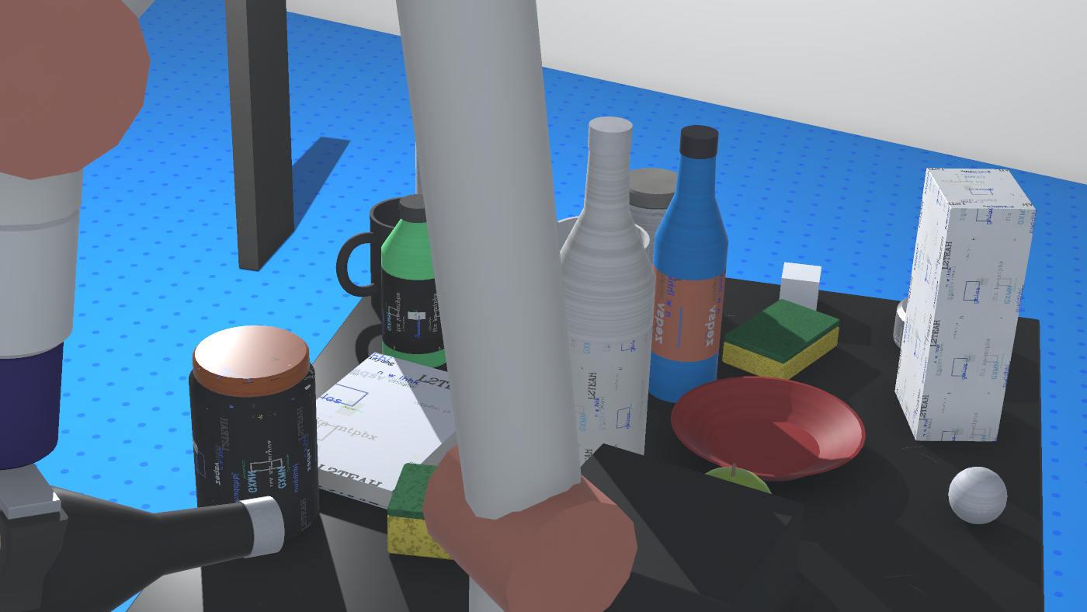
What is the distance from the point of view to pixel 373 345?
5.060ft

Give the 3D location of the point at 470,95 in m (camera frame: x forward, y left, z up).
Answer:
(0.848, 0.035, 0.102)

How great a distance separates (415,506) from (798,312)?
1.532 ft

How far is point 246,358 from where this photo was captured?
1.231 m

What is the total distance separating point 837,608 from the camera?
1226mm

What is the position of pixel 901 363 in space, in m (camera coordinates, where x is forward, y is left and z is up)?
(1.479, -0.300, -0.048)

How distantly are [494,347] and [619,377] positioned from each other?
0.344 meters

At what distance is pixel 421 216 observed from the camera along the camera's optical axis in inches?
57.46

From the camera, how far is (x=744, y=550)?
1.127m

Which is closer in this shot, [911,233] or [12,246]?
[12,246]

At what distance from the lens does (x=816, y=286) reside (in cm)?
160.7

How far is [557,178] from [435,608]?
2.560 meters

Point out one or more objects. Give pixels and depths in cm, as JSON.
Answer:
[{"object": "ball", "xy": [977, 495], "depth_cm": 130.0}, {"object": "plate", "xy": [768, 426], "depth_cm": 143.4}]

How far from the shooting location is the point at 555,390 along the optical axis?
37.48 inches

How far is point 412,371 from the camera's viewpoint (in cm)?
146.8

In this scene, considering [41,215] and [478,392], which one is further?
[478,392]

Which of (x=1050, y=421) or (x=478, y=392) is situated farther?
(x=1050, y=421)

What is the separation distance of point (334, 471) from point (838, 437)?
40.1cm
